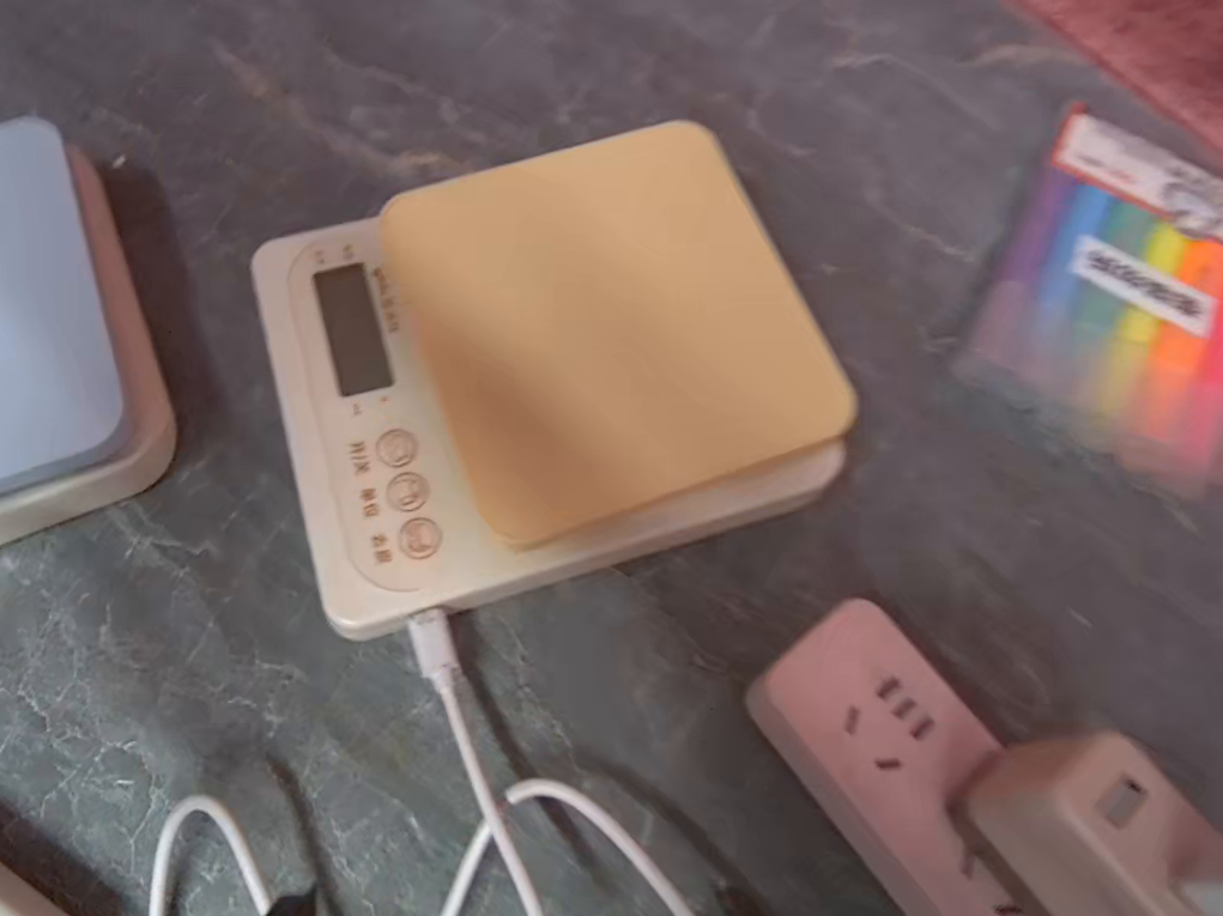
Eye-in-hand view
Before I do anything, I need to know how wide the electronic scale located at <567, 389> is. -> 6.8 inches
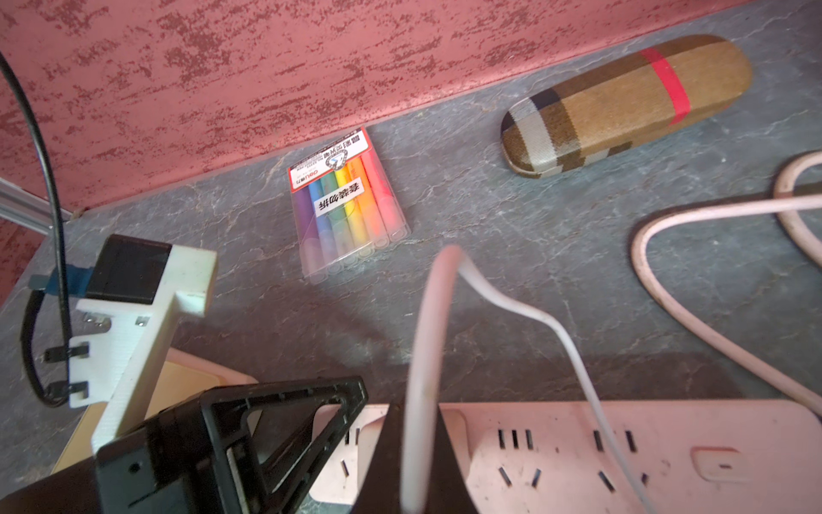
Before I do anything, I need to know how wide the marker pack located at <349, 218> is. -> 3.7 inches
